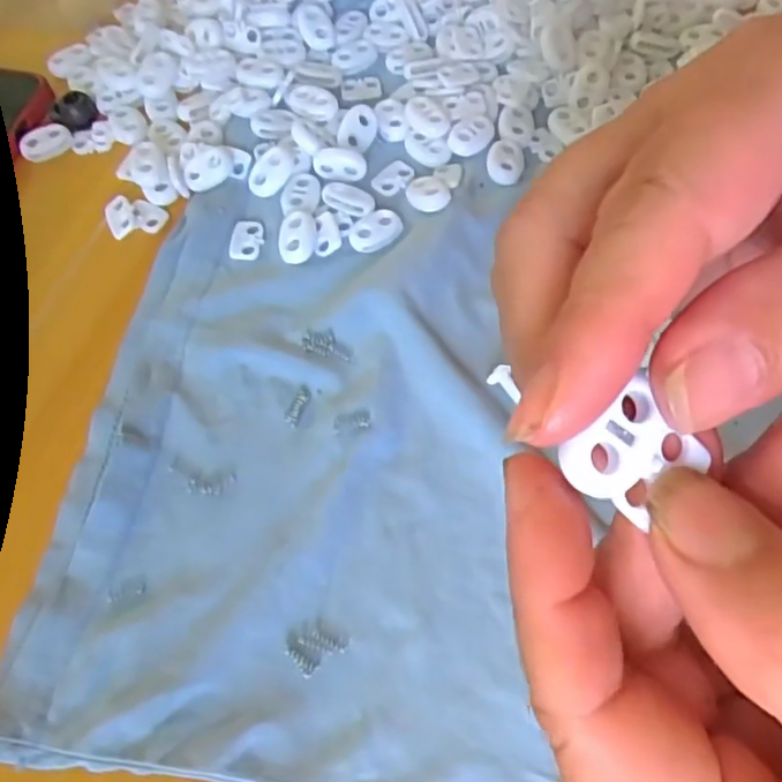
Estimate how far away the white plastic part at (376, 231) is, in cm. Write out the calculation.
Edges: (351, 245), (399, 217)
Real size ≈ 2.2 cm
Apparent size = √((399 − 351)² + (245 − 217)²) = 56 px
Focal length ≈ 700 px
Distance = focal length × real size / apparent size = 700 × 2.2 / 56 = 27.5 cm
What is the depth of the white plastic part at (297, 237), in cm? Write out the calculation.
Edges: (296, 210), (296, 264)
Real size ≈ 2.1 cm
Apparent size = 264 − 210 = 54 px
Distance = focal length × real size / apparent size = 700 × 2.1 / 54 = 27.2 cm
